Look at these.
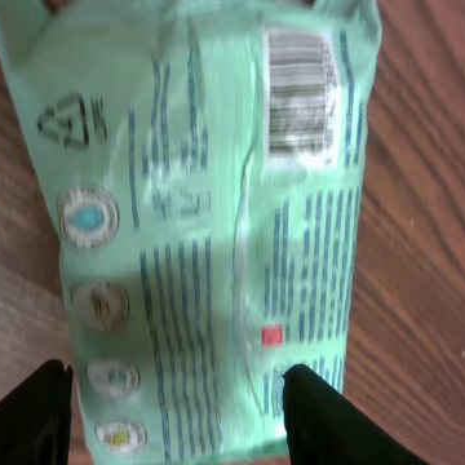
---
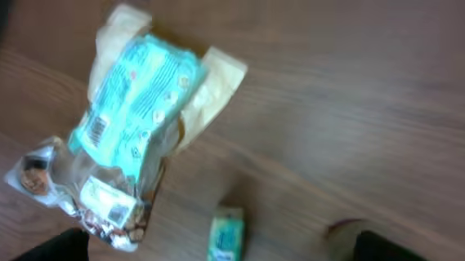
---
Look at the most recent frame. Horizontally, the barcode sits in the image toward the left.
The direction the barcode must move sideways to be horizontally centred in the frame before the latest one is left.
